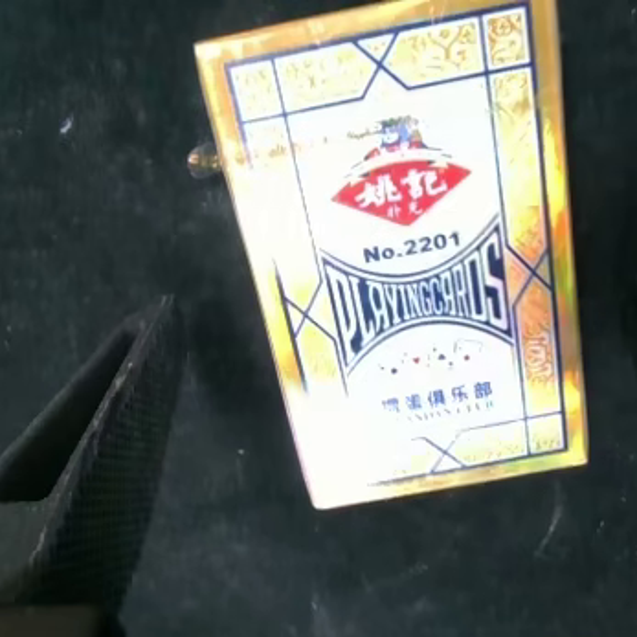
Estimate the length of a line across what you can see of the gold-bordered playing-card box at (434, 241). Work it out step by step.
Physical span ~ 6.0 cm
Edges: (253, 275), (569, 217)
Span in the image = sqrt((569 - 253)**2 + (275 - 217)**2) = 321 px
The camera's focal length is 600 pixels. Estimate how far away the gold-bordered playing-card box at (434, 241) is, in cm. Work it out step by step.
Distance = focal length * physical span / span in the image = 600 * 6.0 / 321 = 11.2 cm
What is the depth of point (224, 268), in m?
0.13
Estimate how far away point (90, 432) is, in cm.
8.4
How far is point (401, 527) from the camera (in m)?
0.15
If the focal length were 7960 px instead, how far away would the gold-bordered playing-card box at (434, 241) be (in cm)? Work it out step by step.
Distance = focal length * physical span / span in the image = 7960 * 6.0 / 321 = 148.8 cm
